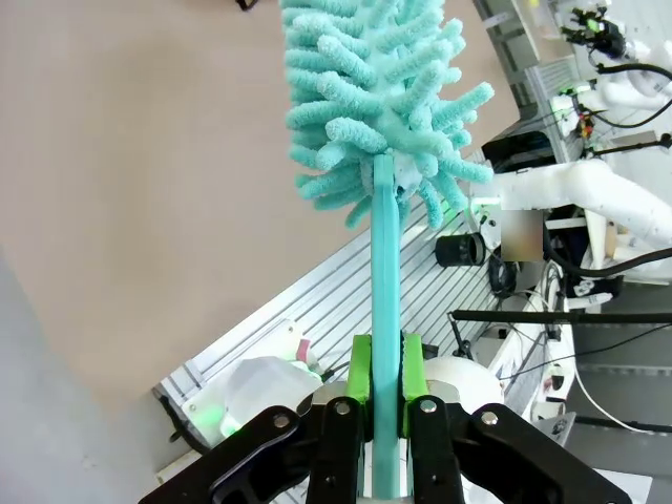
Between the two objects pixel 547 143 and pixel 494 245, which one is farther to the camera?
pixel 547 143

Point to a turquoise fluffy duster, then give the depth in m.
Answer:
(368,95), 0.131 m

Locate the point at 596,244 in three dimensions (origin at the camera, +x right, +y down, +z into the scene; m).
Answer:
(1.549, -0.079, 1.905)

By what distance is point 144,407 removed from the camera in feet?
3.839

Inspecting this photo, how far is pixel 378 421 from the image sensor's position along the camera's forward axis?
4.59 inches

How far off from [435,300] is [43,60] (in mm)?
901

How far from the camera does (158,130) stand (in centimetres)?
38.9

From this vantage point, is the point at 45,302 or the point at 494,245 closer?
the point at 45,302

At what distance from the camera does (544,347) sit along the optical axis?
1.086 meters

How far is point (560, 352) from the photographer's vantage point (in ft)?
3.769

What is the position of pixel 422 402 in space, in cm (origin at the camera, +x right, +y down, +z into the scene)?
(2.4, 4.1, 10.1)

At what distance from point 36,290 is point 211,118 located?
28.6cm

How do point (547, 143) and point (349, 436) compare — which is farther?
point (547, 143)

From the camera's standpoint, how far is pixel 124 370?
14.06 inches

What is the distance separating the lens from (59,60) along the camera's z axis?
1.004 ft

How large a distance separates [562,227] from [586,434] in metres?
1.737

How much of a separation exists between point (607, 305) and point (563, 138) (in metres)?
1.827

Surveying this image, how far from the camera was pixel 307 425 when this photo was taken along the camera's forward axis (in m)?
0.099
